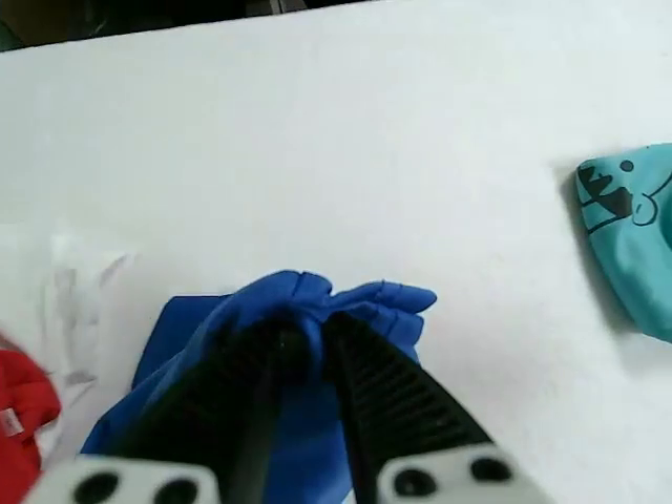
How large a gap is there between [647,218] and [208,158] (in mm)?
333

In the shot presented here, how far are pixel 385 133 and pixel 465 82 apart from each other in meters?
0.085

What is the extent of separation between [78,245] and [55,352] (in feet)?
0.260

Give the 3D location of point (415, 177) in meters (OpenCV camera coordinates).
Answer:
(0.063, -0.058, 0.373)

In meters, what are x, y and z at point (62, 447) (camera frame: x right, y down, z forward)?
(-0.175, 0.126, 0.304)

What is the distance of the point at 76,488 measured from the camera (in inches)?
2.73

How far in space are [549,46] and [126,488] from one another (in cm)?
45.9

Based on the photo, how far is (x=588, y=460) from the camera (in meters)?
0.316

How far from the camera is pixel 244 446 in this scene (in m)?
0.083

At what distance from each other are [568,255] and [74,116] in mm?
399

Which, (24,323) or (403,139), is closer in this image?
(24,323)

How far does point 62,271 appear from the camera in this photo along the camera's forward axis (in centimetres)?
32.3

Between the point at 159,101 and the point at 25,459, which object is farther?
the point at 159,101

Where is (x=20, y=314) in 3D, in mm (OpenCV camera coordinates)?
(-203, 40, 306)

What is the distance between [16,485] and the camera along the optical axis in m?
0.256

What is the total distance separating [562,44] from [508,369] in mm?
286

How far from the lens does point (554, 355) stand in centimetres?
33.5

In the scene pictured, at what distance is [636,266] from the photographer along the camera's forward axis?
331mm

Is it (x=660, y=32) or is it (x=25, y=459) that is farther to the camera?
(x=660, y=32)

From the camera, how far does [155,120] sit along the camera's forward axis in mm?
380

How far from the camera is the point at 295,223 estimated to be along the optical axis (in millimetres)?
358

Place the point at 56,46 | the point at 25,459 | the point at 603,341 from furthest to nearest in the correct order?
the point at 56,46, the point at 603,341, the point at 25,459

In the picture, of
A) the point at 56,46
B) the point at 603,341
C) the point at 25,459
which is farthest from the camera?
the point at 56,46
